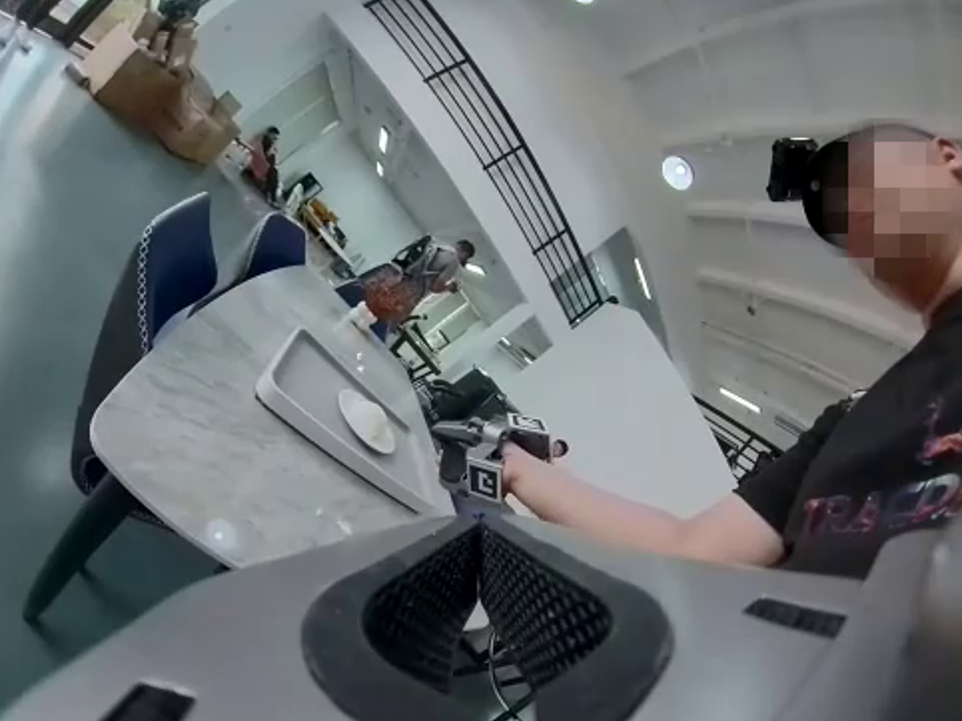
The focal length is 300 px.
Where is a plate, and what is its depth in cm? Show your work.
Location: (364, 416)
Endpoints: (339, 392), (394, 448)
Size in pixels = √((394 - 339)² + (448 - 392)²) = 78 px
Actual size ≈ 15.8 cm
Distance from the camera = focal length × actual size / size in pixels = 300 × 15.8 / 78 = 60.8 cm
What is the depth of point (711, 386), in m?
5.792
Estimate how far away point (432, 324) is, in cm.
636.8
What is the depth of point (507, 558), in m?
0.087
